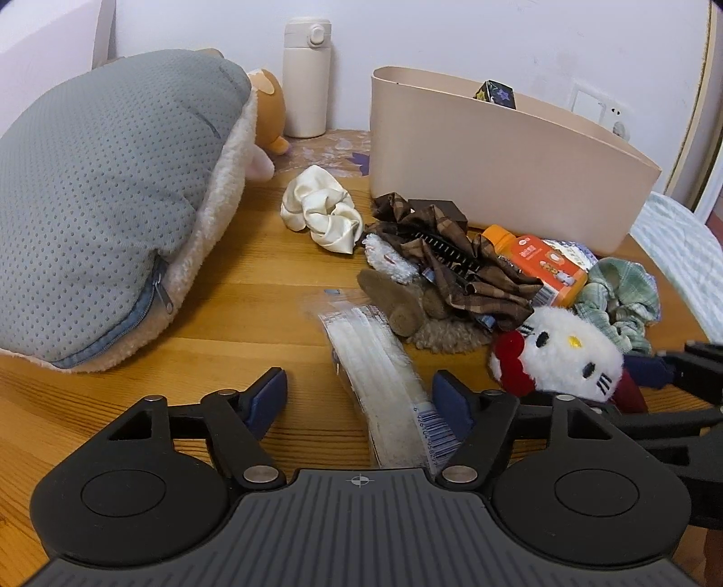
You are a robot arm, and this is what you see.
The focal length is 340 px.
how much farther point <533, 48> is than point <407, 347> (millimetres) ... 201
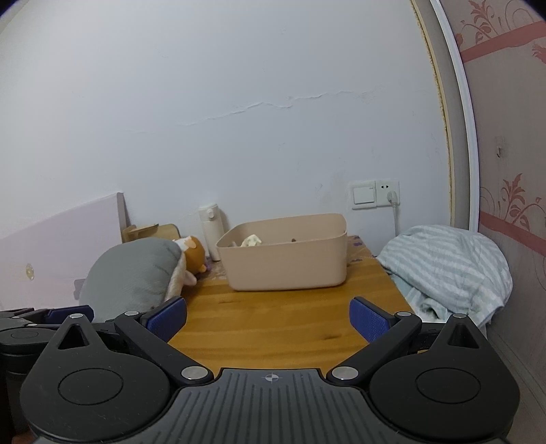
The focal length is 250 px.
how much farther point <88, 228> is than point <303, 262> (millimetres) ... 235
